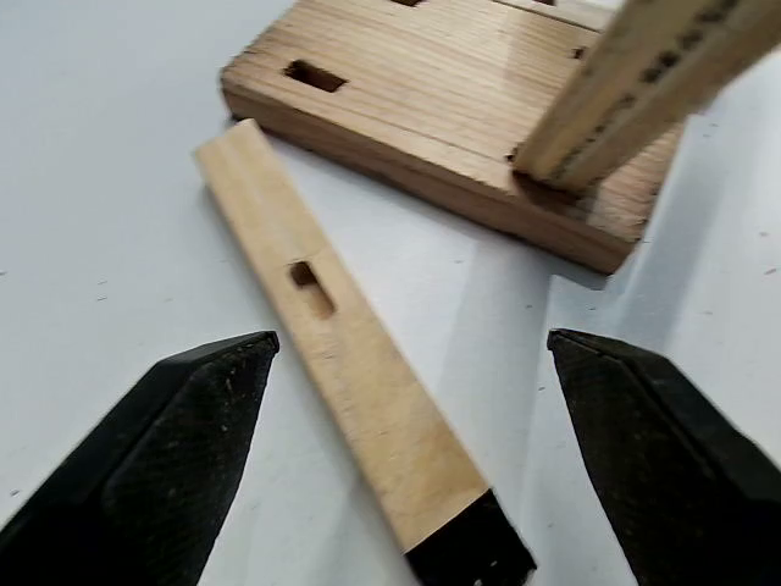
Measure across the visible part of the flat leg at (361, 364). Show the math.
True size ≈ 3.2 cm
Edges: (318, 389), (394, 345)
Size in the image = sqrt((394 - 318)^2 + (389 - 345)^2) = 88 px
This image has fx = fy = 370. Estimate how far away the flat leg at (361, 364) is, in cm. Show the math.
Depth = focal length * true size / size in the image = 370 * 3.2 / 88 = 13.5 cm
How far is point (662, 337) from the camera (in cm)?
16.5
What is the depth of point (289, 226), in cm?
16.2
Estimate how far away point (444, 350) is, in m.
0.16
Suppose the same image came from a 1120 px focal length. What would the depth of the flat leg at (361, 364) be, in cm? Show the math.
Depth = focal length * true size / size in the image = 1120 * 3.2 / 88 = 40.7 cm
